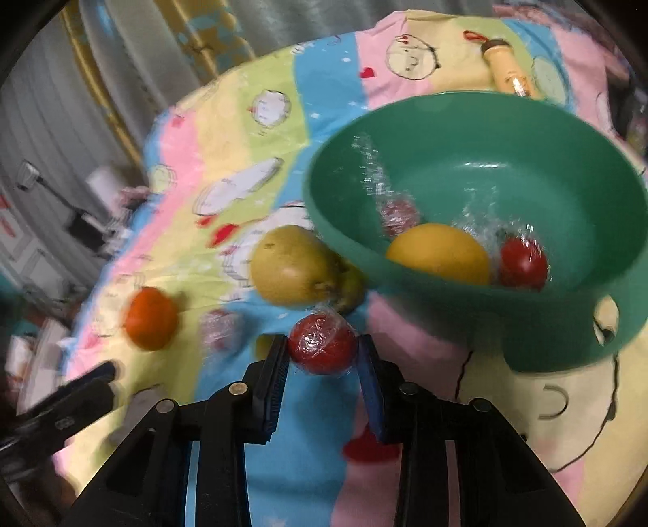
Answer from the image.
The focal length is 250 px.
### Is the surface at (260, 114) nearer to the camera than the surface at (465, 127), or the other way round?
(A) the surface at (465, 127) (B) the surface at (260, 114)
A

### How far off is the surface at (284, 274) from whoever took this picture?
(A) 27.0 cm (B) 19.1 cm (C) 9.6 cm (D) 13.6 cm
D

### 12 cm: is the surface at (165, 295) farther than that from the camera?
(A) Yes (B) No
A

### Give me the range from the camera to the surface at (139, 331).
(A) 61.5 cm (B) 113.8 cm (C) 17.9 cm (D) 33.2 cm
C

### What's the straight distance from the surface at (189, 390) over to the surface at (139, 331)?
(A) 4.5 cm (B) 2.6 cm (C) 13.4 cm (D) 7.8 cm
D

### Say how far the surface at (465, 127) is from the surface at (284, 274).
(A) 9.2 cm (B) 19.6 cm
B

